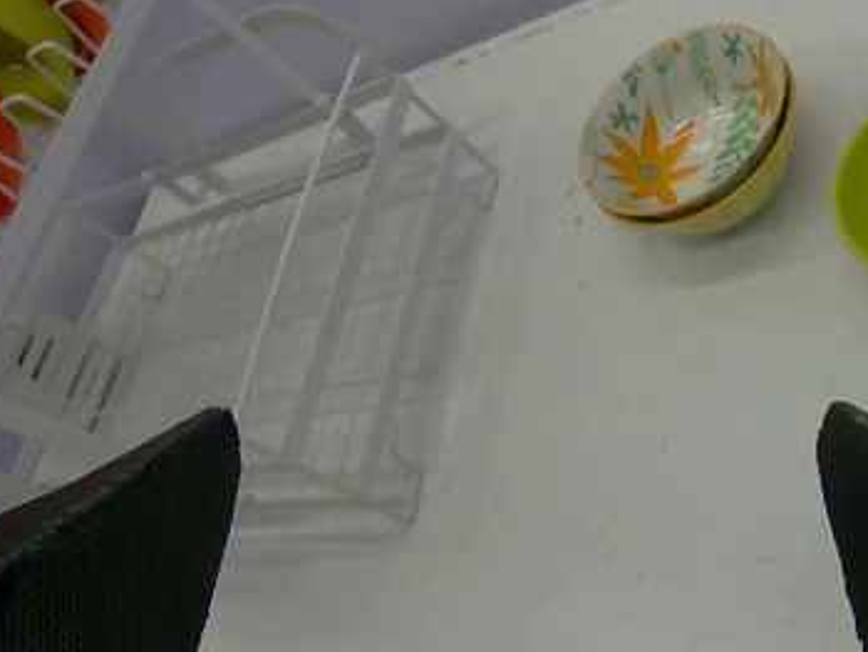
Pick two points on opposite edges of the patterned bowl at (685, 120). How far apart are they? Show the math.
True span ≈ 11.9 cm
Edges: (585, 189), (781, 59)
Span in pixels = sqrt((781 - 585)^2 + (189 - 59)^2) = 235 px
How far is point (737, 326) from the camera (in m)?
0.50
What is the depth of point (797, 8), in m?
0.59
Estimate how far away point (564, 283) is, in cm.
58.6
